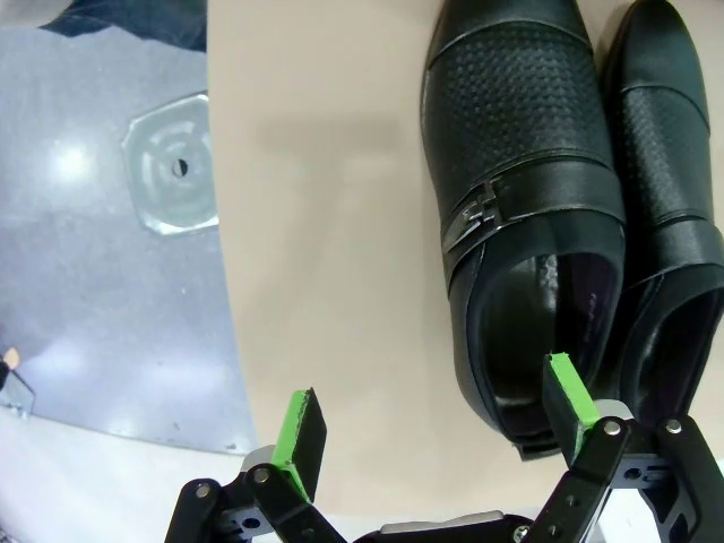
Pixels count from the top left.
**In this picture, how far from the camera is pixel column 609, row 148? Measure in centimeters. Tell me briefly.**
Roughly 15.5 cm.

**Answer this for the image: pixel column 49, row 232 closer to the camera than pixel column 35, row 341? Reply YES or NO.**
YES

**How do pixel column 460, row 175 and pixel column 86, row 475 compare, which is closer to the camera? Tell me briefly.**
It looks like pixel column 460, row 175 is nearer.

